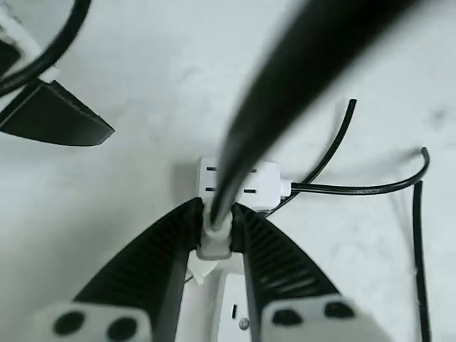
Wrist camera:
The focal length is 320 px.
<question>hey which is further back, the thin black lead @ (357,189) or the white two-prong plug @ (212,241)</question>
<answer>thin black lead</answer>
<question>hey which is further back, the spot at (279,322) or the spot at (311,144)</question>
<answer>spot at (311,144)</answer>
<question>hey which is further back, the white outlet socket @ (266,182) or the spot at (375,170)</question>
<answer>spot at (375,170)</answer>
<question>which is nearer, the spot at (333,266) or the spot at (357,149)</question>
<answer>spot at (333,266)</answer>
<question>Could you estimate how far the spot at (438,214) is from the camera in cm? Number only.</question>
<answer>21.9</answer>
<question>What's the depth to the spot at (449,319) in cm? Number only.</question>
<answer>19.6</answer>
